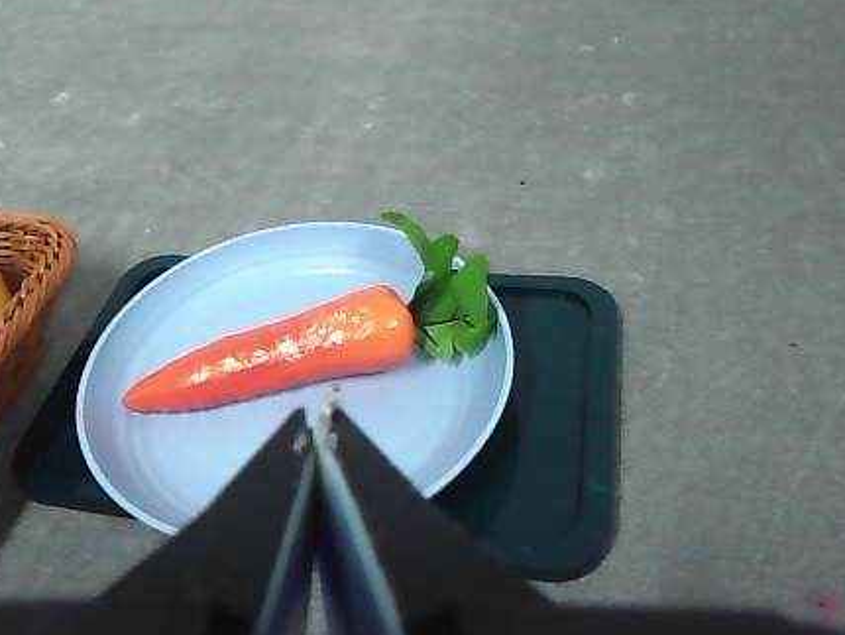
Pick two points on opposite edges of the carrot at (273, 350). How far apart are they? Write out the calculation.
True size ≈ 12.6 cm
Opposite edges: (141, 378), (411, 321)
Apparent size = √((411 − 141)² + (378 − 321)²) = 276 px
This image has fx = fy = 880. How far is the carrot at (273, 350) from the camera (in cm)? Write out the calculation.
Depth = focal length × true size / apparent size = 880 × 12.6 / 276 = 40.2 cm
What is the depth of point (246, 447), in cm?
39.5
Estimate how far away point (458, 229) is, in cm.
49.9
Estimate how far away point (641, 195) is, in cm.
49.7
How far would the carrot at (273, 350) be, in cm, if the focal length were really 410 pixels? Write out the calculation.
Depth = focal length × true size / apparent size = 410 × 12.6 / 276 = 18.7 cm
